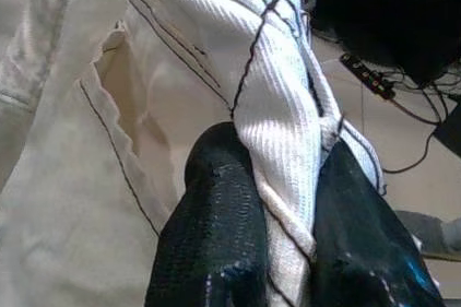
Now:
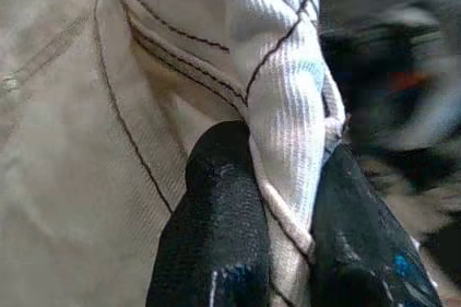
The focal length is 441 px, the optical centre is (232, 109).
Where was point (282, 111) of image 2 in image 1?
moved
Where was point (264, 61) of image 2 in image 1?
moved
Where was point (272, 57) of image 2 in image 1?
moved
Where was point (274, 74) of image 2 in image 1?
moved
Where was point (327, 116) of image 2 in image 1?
on the gripper
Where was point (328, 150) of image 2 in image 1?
on the gripper
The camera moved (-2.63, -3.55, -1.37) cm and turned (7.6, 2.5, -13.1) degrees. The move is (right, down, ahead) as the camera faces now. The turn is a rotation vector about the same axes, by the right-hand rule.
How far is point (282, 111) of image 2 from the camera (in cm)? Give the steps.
Same point in image 1: it moved, so can't triangulate
Estimated depth ≈ 6.3 cm
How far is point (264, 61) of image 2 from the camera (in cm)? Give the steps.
Same point in image 1: it moved, so can't triangulate
Estimated depth ≈ 6.5 cm
